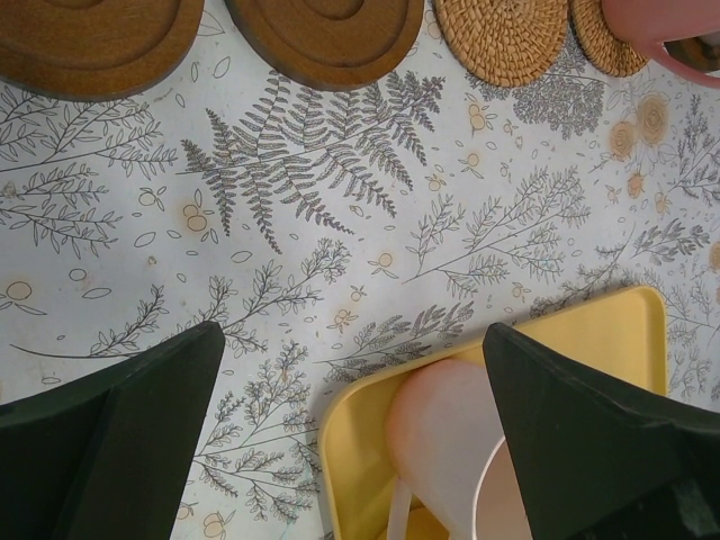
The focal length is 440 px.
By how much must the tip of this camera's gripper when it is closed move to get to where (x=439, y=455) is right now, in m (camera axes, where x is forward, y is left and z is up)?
(0.063, -0.041, -0.069)

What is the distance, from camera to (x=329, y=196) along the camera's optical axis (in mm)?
239

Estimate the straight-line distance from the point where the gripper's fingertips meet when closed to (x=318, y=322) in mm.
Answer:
97

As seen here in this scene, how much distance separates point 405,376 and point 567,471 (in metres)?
0.176

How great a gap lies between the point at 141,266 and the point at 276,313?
2.72 inches

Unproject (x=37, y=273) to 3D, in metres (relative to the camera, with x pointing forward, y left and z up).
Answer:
(0.186, 0.140, 0.001)

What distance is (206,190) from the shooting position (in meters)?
0.212

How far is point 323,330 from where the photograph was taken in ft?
0.805

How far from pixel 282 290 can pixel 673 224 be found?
1.133ft

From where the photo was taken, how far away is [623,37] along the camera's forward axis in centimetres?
30.5

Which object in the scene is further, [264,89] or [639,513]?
[264,89]

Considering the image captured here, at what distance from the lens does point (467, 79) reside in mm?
269

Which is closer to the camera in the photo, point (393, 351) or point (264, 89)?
point (264, 89)

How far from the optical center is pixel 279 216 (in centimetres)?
22.8

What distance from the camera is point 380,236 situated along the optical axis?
25.5 centimetres

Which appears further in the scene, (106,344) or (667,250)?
(667,250)

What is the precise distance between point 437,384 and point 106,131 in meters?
0.206

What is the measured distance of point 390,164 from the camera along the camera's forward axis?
253 millimetres

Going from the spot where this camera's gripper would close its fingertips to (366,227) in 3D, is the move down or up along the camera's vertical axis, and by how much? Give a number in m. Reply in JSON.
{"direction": "up", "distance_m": 0.046}

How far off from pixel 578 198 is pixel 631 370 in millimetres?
158

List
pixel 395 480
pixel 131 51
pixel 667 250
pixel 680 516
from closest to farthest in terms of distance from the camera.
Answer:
pixel 680 516 < pixel 131 51 < pixel 395 480 < pixel 667 250

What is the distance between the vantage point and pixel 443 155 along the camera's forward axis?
267mm

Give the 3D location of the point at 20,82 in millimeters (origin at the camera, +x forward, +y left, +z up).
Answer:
(168, 132, 75)

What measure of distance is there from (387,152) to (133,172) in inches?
5.21

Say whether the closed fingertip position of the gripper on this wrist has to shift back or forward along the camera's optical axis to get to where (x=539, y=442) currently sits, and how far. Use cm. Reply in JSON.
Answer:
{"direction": "back", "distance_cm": 4.4}

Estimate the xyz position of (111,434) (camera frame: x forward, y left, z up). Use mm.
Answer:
(84, 49, -31)

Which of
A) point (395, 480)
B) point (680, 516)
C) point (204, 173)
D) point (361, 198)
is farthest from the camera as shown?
point (395, 480)
